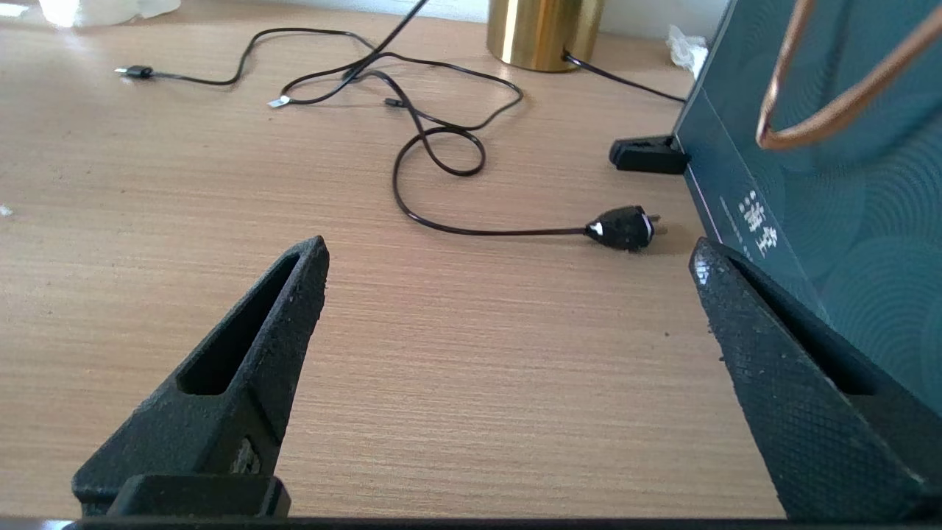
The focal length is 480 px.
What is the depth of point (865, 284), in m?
0.214
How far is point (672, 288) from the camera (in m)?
0.312
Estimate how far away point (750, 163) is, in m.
0.303
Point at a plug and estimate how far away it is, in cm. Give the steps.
Location: (622, 229)
Edge pixels: (615, 208), (632, 251)
Size in the image = √((632 − 615)² + (251 − 208)²) = 46 px
True size ≈ 3.1 cm
Distance = focal length × true size / size in the image = 480 × 3.1 / 46 = 32.3 cm
